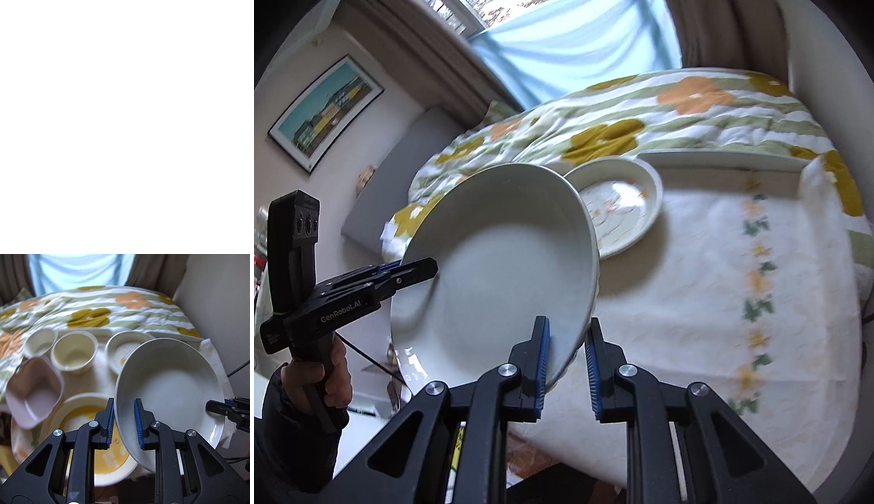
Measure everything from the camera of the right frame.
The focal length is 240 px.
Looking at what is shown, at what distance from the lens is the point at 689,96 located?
0.58m

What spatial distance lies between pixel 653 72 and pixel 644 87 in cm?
14.0

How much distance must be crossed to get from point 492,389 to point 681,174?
0.30 meters

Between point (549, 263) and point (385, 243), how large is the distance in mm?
1056

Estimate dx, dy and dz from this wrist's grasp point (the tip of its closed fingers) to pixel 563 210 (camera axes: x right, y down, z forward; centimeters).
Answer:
(-0.2, -7.0, 1.9)

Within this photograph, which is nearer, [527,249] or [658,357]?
[527,249]

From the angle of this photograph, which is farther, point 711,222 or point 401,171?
point 401,171

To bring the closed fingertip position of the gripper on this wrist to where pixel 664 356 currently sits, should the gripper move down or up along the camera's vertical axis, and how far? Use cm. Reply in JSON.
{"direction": "down", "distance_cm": 4.7}

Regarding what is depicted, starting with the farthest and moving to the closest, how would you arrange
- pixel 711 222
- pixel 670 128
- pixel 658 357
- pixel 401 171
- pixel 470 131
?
pixel 470 131 > pixel 401 171 > pixel 670 128 > pixel 711 222 > pixel 658 357

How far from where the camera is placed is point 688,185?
0.825ft

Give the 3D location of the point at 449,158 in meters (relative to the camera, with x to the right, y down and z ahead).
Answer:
(-0.589, -0.538, 1.044)

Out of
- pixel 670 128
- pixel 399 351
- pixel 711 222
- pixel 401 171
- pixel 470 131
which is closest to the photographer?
pixel 399 351

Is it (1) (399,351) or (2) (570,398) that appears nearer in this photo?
(1) (399,351)

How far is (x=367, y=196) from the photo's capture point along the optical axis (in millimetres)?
879

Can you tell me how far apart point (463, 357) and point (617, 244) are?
0.19 metres

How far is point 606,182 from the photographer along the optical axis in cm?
31.7

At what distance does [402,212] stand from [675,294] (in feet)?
3.72

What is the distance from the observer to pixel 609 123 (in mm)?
677

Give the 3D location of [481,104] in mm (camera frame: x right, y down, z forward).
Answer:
(-559, -1063, 1279)

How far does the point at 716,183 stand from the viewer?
9.15 inches

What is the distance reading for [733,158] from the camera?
0.21 meters

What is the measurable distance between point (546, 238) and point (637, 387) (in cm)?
10.8

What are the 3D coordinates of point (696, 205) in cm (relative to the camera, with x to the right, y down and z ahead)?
(15.1, -6.6, 23.7)

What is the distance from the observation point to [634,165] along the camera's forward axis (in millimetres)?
283

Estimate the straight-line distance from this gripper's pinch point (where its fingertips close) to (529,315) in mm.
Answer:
24

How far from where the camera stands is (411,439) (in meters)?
0.05

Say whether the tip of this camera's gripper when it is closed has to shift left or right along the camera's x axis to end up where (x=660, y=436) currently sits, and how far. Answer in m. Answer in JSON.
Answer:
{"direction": "right", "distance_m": 0.025}
